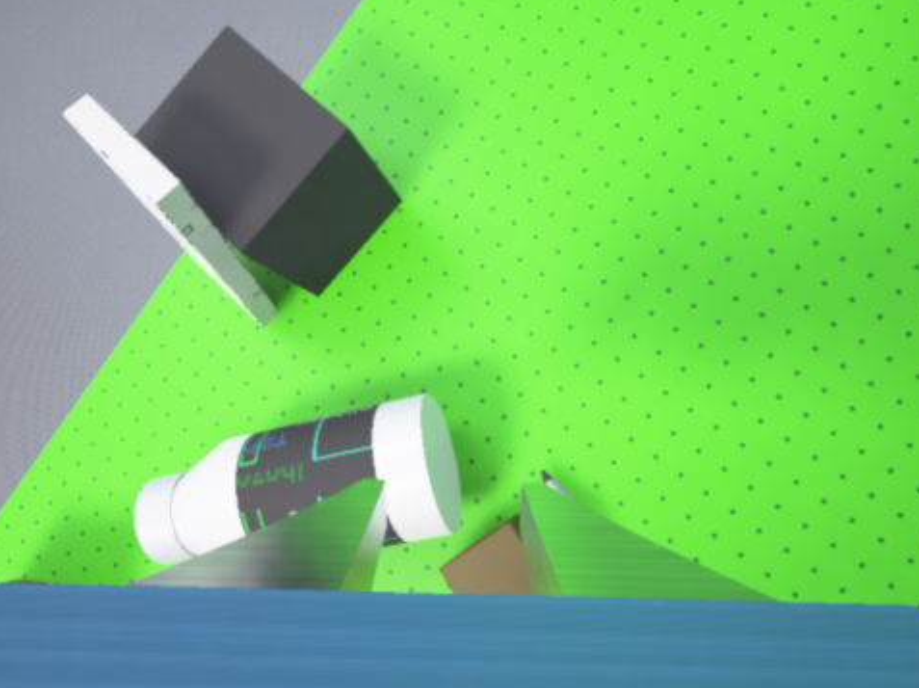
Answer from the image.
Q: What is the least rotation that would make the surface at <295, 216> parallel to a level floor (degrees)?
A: 90
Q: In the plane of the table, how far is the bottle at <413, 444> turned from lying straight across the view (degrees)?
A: 12
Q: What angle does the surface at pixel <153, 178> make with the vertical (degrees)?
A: 76
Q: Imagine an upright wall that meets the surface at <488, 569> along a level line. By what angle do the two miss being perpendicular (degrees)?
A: 0
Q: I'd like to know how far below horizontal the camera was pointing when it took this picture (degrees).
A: 76
